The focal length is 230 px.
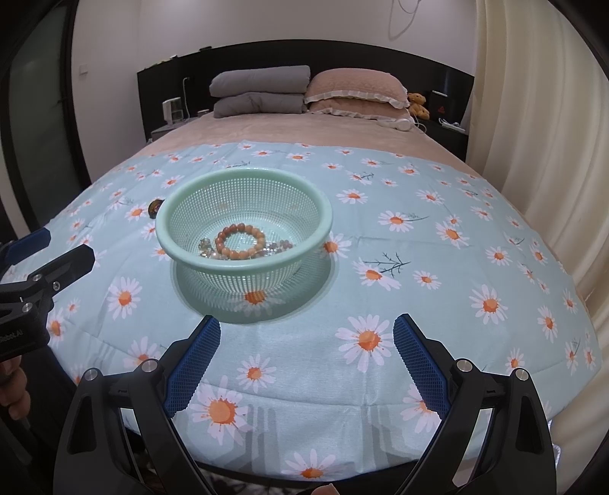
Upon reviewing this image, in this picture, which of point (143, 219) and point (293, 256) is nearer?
point (293, 256)

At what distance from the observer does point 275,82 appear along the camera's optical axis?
3.765ft

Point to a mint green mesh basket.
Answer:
(244, 267)

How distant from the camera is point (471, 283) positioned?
0.878 feet

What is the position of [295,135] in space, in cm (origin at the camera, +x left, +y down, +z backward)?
(3.3, -43.2, -78.3)

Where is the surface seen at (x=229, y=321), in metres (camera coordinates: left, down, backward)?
(0.079, 0.072, -0.232)

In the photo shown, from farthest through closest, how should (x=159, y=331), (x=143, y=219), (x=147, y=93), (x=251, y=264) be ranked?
(x=147, y=93) > (x=143, y=219) > (x=159, y=331) > (x=251, y=264)

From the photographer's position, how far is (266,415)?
16.7cm

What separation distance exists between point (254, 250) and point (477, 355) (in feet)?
1.01

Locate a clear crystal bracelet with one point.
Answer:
(207, 247)

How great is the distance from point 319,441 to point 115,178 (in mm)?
866

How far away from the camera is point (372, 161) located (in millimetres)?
598

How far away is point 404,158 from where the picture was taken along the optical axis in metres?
0.65

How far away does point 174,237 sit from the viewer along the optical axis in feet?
0.82

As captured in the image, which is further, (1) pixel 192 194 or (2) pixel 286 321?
(1) pixel 192 194

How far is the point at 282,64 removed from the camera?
1.35m

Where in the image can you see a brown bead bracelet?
[239, 241]

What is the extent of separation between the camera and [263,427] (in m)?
0.16

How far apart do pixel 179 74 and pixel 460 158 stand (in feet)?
7.93

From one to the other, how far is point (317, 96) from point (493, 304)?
4.799ft
